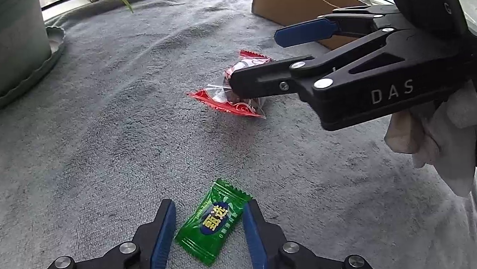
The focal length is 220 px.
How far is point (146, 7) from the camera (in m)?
0.269
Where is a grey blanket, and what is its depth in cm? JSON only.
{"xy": [83, 158], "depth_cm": 13.6}
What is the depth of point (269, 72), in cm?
10.5
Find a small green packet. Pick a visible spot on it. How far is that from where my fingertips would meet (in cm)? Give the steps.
Where the fingertips would meet: pixel (208, 205), depth ≈ 13.1 cm
Small green packet: pixel (202, 235), depth ≈ 11.3 cm
Ahead = object depth − fingertip depth = 11.3 − 13.1 = -1.8 cm
Right of the fingertips ≈ -0.3 cm
Down from the fingertips ≈ 1.2 cm
Total distance = √(ahead² + right² + down²) = √((-1.8)² + (-0.3)² + 1.2²) = 2.2 cm
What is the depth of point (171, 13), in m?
0.258
